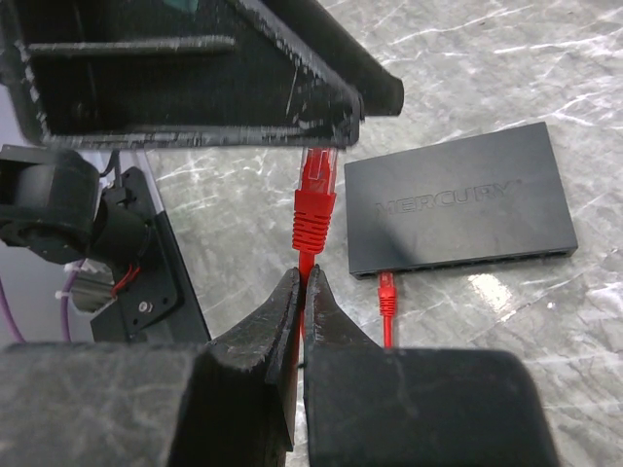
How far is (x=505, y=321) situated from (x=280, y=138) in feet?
0.796

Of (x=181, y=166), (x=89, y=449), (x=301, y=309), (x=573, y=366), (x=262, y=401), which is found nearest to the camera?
(x=89, y=449)

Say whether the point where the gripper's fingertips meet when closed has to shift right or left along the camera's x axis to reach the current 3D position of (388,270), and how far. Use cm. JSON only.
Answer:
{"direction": "right", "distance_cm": 6.0}

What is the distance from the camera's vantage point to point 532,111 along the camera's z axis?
31.5 centimetres

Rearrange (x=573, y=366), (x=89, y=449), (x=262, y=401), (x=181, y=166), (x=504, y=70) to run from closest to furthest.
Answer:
(x=89, y=449) < (x=262, y=401) < (x=573, y=366) < (x=504, y=70) < (x=181, y=166)

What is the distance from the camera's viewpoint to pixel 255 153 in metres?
0.414

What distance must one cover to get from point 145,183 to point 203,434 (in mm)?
470

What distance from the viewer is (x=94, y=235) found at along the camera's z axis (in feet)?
1.189

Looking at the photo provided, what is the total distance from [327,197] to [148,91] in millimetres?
62

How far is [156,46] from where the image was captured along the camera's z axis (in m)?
0.097

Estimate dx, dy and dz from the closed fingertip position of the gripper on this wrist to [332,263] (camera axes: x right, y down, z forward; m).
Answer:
(0.017, 0.010, 0.189)

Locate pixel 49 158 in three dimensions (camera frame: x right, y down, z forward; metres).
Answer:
(-0.222, -0.060, 0.312)

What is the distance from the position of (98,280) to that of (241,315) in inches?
7.48

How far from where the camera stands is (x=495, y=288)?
0.927 ft

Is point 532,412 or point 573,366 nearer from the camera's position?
point 532,412

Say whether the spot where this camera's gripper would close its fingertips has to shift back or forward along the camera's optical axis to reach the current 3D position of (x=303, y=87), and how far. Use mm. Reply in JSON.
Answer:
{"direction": "back", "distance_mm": 56}

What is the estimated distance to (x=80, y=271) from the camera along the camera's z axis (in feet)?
1.417

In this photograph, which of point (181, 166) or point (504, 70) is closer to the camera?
point (504, 70)

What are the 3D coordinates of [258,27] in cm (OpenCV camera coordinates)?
(-1.4, -4.9, 9.1)

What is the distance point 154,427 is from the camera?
30mm

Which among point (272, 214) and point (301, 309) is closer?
point (301, 309)

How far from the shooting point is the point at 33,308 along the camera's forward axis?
1.515ft

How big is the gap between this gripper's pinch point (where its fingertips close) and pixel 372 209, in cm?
17.6

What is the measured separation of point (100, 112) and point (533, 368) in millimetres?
286

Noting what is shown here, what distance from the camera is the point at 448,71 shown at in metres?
0.358

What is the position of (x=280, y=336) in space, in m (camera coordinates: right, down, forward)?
(-0.008, 0.023, 0.085)

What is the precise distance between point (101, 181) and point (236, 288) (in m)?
0.259
